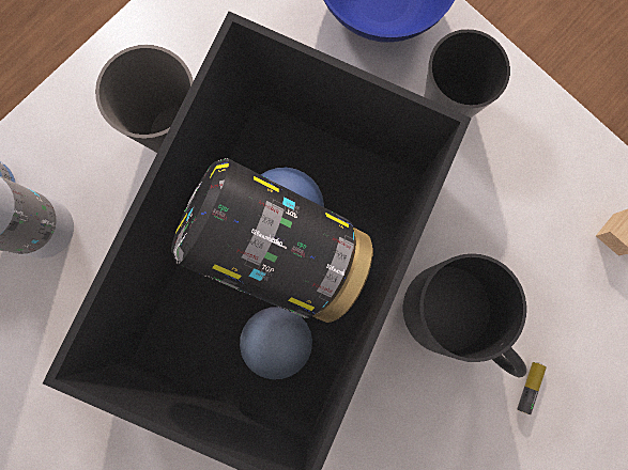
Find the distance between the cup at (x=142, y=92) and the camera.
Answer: about 568 mm
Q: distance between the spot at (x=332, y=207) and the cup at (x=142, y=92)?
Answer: about 211 mm
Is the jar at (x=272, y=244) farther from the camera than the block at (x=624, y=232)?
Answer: no
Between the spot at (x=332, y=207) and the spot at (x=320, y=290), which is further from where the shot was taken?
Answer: the spot at (x=332, y=207)
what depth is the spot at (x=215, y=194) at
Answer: about 378 mm
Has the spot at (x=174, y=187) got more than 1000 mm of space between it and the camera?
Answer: no
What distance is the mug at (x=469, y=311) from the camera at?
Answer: about 583 mm
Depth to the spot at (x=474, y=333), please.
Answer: about 580 mm
